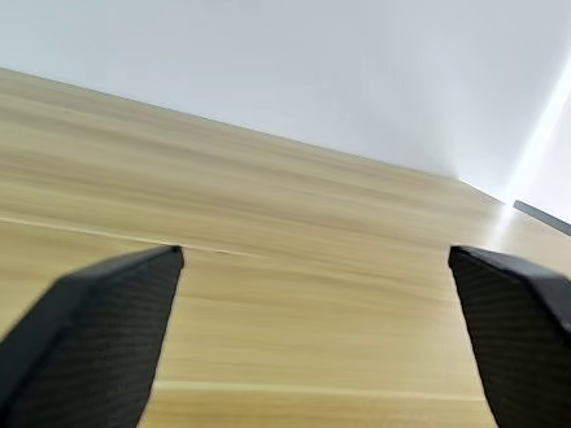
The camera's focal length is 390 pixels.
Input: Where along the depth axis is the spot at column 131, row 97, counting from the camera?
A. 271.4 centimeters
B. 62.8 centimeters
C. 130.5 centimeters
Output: B
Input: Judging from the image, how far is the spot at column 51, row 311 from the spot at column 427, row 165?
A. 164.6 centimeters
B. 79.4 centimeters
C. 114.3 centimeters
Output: B
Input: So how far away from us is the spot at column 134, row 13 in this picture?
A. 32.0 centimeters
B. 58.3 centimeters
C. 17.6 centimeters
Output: B
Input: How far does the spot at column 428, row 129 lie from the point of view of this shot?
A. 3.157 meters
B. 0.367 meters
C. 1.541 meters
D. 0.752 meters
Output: D
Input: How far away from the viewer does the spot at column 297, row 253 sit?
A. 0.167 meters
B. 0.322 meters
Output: B
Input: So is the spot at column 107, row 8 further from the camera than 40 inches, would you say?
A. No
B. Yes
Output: A
